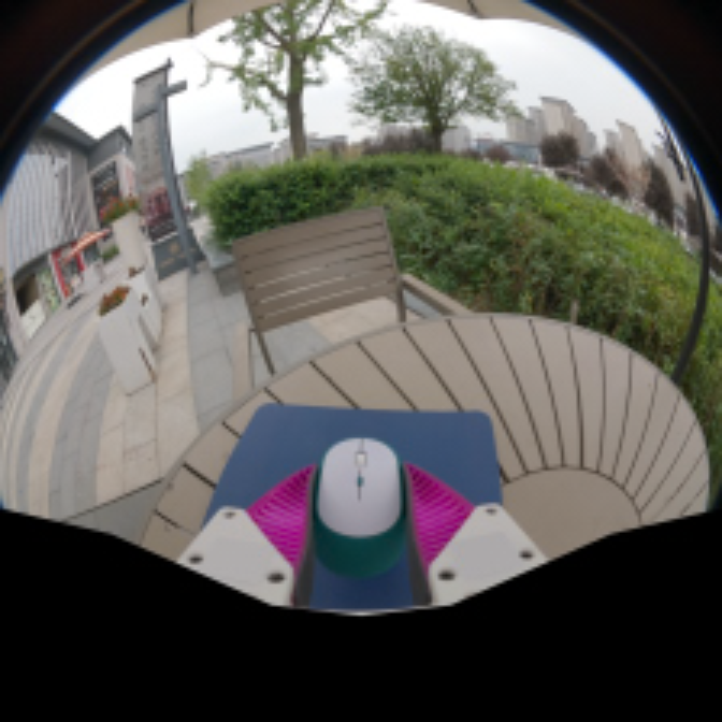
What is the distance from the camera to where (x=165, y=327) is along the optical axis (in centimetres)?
219.7

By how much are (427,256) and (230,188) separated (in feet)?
6.755

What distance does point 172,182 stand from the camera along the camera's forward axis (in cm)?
257.6

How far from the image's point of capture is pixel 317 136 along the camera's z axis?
363.5cm

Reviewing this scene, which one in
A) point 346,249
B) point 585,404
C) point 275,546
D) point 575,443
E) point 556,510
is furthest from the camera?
point 346,249

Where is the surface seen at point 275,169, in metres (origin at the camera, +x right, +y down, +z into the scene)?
(-0.916, -2.035, 2.398)

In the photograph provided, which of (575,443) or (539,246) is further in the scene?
(539,246)

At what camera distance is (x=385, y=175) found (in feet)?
9.615

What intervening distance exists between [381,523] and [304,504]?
0.124ft

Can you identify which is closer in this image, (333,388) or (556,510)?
(556,510)

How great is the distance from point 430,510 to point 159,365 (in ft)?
7.267

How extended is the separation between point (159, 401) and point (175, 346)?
63.3 centimetres

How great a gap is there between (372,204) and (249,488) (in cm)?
251.3

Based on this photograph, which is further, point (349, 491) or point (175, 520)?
point (175, 520)

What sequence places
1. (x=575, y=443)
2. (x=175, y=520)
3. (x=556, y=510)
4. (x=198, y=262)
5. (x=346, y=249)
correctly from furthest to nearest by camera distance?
(x=198, y=262) → (x=346, y=249) → (x=575, y=443) → (x=175, y=520) → (x=556, y=510)

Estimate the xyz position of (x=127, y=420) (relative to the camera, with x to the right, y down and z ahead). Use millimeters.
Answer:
(-1508, 391, 1298)

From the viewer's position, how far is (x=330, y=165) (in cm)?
266.8

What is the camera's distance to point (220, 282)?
235.3cm

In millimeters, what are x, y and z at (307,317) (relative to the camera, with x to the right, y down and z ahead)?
(-155, -123, 800)

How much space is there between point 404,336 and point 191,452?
0.320 meters

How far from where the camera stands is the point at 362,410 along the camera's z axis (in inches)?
11.71

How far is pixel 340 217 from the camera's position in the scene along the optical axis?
770 millimetres

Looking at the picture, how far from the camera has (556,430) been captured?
24.1 cm
